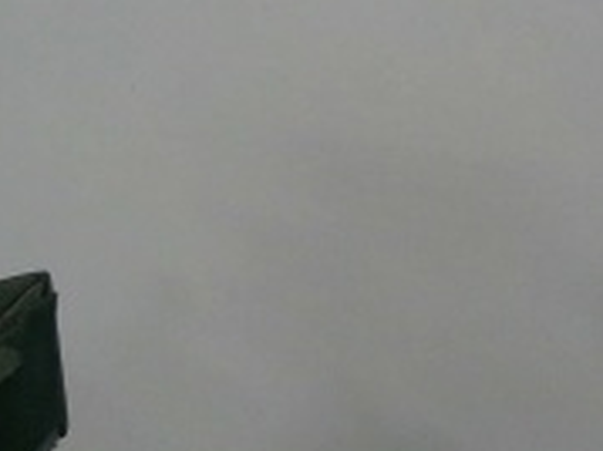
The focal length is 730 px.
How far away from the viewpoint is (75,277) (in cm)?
17.2

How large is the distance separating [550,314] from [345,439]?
5.3cm

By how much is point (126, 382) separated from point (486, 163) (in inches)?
4.02

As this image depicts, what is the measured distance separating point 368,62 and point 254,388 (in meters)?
0.104

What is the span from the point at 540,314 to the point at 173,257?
0.085 metres

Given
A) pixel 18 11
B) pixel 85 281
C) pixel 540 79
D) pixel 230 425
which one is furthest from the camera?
pixel 18 11

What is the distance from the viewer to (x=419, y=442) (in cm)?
14.2

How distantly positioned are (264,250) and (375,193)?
0.104ft

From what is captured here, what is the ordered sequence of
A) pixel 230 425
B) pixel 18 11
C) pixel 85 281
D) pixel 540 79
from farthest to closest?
pixel 18 11 → pixel 540 79 → pixel 85 281 → pixel 230 425

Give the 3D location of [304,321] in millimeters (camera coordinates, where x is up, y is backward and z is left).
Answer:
(-21, -161, -1)

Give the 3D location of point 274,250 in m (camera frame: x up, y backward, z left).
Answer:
(-0.006, -0.173, 0.006)

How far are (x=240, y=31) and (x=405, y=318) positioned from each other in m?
0.109

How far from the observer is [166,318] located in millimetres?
164

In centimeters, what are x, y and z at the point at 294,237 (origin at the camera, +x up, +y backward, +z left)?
(-0.3, -17.5, 0.1)

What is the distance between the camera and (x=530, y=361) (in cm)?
15.1

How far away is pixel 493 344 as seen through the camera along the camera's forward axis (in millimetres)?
154

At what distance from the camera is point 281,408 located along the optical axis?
149mm

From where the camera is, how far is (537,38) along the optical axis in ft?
0.698

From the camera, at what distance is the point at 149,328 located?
0.162 m

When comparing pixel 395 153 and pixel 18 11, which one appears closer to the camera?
pixel 395 153

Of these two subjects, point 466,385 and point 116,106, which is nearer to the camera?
point 466,385

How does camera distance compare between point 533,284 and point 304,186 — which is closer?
point 533,284

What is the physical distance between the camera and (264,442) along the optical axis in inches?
5.69
